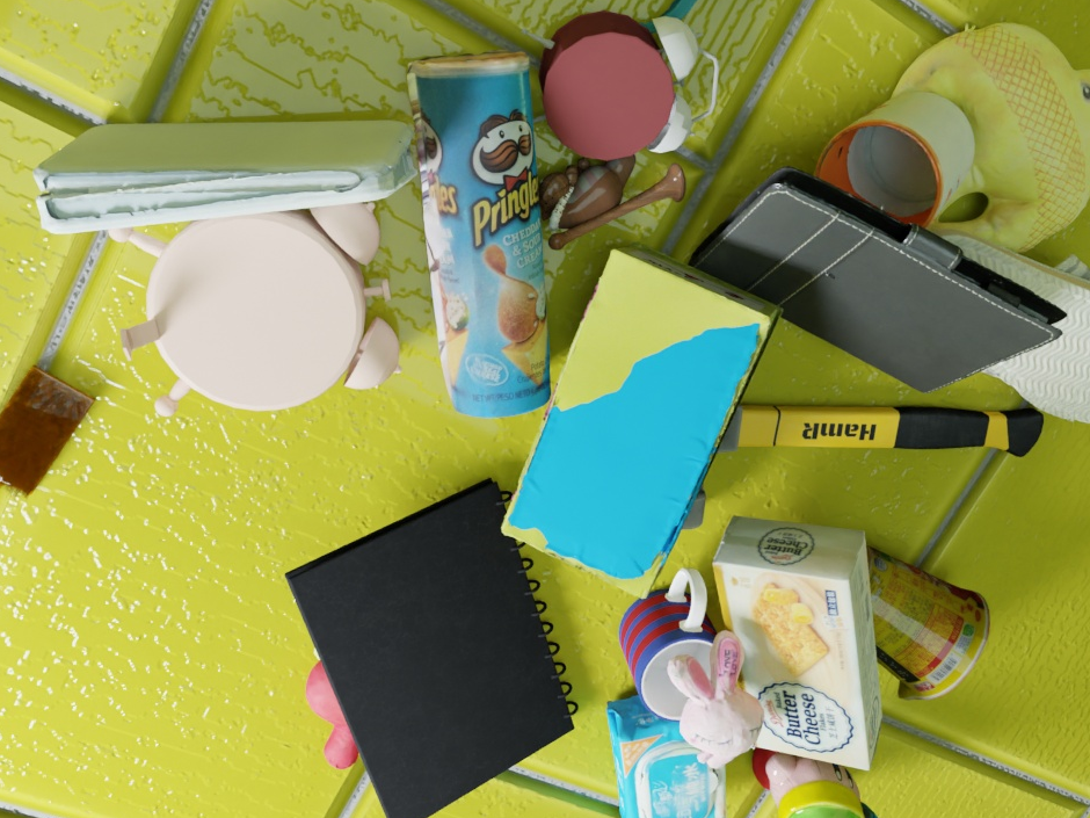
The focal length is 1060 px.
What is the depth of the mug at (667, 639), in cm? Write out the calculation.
Edges: (681, 569), (679, 719)
Actual span across the view ≈ 11.8 cm
Apparent span = sqrt((681 - 679)^2 + (719 - 569)^2) = 150 px
Depth = focal length * actual span / apparent span = 1060 * 11.8 / 150 = 83.4 cm
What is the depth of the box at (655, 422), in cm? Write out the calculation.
Edges: (698, 274), (570, 564)
Actual span across the view ≈ 22.1 cm
Apparent span = sqrt((698 - 570)^2 + (564 - 274)^2) = 317 px
Depth = focal length * actual span / apparent span = 1060 * 22.1 / 317 = 73.9 cm
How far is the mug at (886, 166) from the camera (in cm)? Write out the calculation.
Edges: (832, 137), (951, 199)
Actual span across the view ≈ 8.9 cm
Apparent span = sqrt((951 - 832)^2 + (199 - 137)^2) = 134 px
Depth = focal length * actual span / apparent span = 1060 * 8.9 / 134 = 70.4 cm
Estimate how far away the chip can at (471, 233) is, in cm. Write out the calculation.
Edges: (466, 55), (496, 417)
Actual span across the view ≈ 23.8 cm
Apparent span = sqrt((496 - 466)^2 + (417 - 55)^2) = 363 px
Depth = focal length * actual span / apparent span = 1060 * 23.8 / 363 = 69.5 cm
